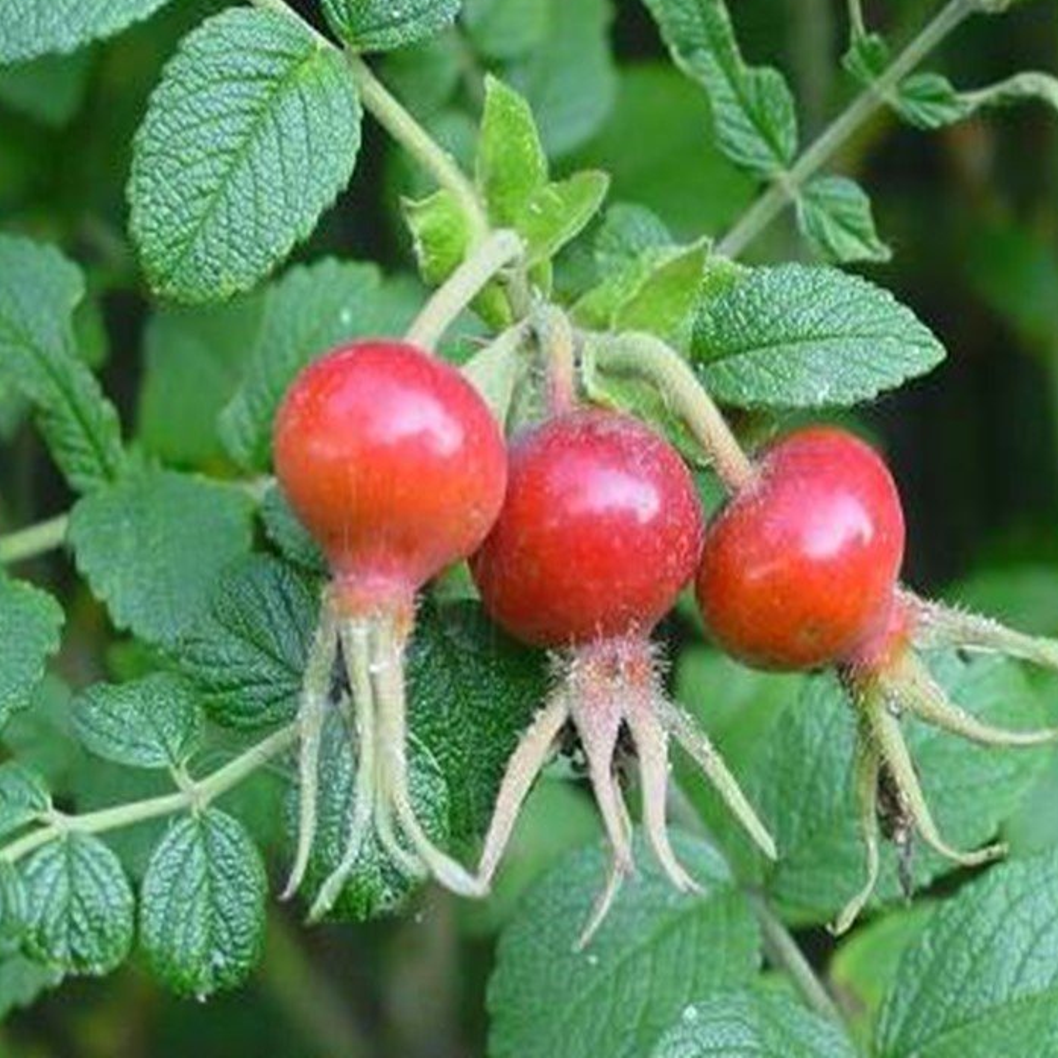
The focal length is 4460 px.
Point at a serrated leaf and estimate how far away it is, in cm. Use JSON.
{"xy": [239, 154], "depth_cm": 42.0}
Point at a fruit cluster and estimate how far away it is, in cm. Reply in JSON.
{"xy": [606, 600], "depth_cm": 39.8}
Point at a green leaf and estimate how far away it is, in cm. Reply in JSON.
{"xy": [829, 803], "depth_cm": 48.1}
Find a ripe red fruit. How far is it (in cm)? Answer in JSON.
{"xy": [389, 466], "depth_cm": 38.2}
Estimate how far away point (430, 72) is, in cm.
53.7
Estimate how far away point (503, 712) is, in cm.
42.4
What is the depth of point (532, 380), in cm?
41.9
